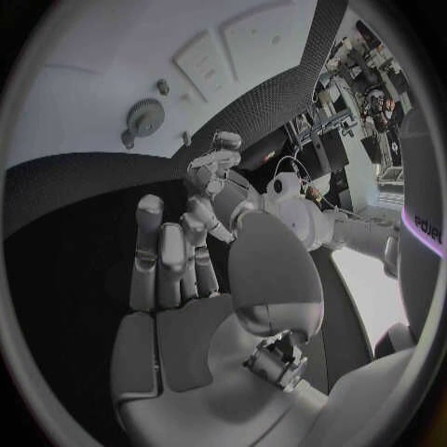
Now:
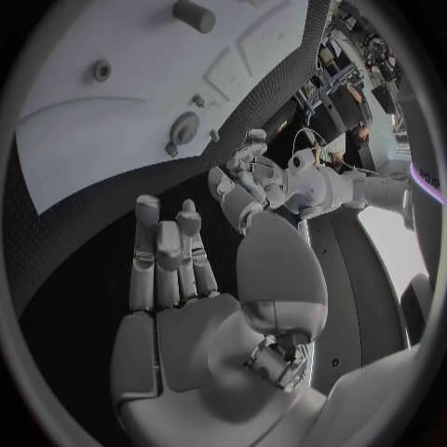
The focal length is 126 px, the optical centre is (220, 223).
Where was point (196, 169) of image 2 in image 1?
[163, 172]
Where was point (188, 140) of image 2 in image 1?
[147, 132]
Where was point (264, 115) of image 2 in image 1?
[251, 135]
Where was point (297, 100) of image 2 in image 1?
[287, 132]
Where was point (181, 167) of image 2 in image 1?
[145, 165]
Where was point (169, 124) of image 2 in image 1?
[126, 108]
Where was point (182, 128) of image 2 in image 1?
[140, 116]
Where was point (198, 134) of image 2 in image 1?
[164, 130]
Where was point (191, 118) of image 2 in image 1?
[154, 107]
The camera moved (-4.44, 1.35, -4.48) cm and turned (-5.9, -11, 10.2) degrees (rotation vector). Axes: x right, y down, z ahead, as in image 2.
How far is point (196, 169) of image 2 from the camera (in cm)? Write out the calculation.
In image 1: (163, 172)
Lens distortion: too large to triangulate
Estimated depth ≈ 46.1 cm
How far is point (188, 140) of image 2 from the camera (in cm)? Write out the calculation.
In image 1: (147, 132)
Lens distortion: too large to triangulate
Estimated depth ≈ 21.4 cm
